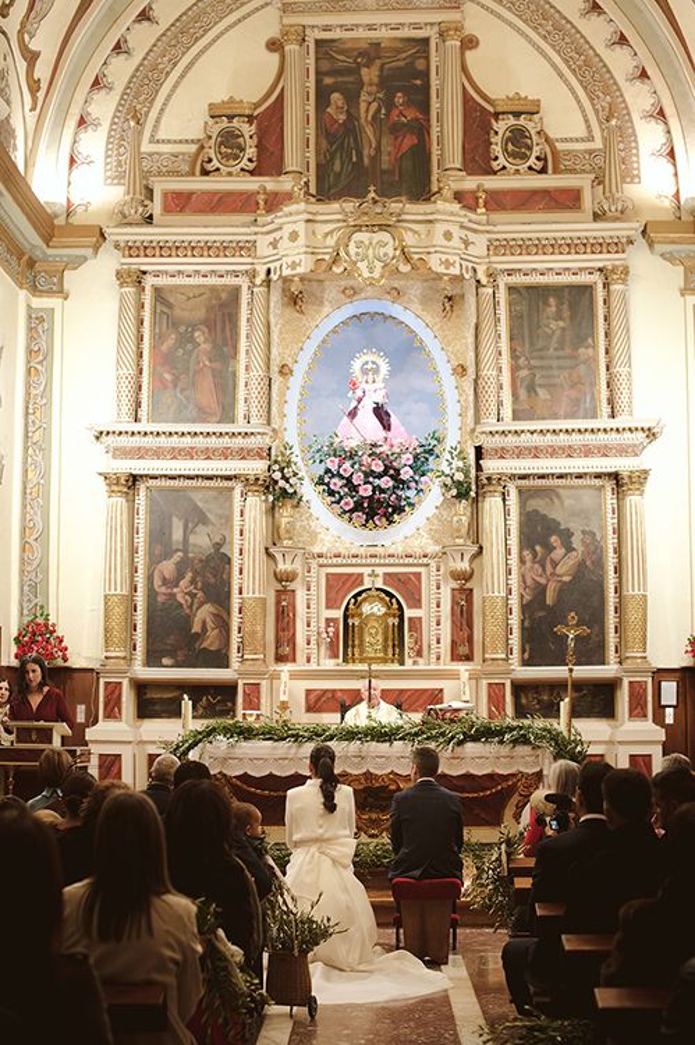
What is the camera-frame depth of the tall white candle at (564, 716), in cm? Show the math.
Edges: (563, 698), (567, 735)
Actual size across the line of sight ≈ 37.3 cm
Apparent size = √((567 − 563)² + (735 − 698)²) = 37 px
Focal length ≈ 1450 px
Depth = focal length × actual size / apparent size = 1450 × 37.3 / 37 = 1461.8 cm
